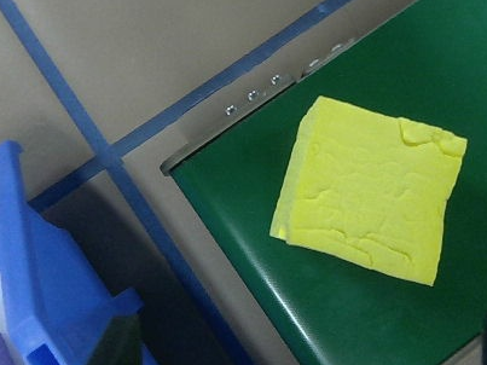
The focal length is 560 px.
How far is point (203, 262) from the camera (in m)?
0.338
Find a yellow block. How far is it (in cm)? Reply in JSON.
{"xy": [370, 178], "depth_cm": 23.4}
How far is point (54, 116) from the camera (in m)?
0.353
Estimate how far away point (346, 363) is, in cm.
26.4
